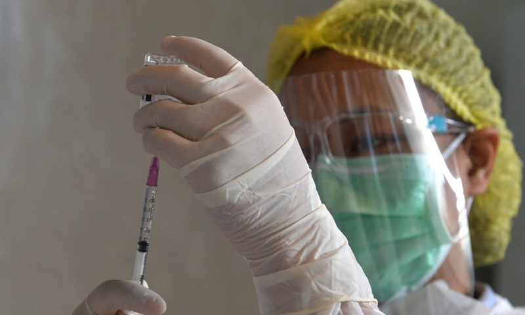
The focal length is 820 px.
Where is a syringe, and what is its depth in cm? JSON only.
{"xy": [146, 222], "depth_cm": 59.1}
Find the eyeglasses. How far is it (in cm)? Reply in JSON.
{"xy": [380, 134], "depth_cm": 79.2}
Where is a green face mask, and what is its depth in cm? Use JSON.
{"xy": [387, 217], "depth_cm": 78.7}
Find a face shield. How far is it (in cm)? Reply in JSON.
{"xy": [384, 169], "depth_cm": 78.6}
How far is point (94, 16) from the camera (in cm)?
81.3
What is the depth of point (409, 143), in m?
0.784
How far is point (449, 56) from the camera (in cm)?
85.3
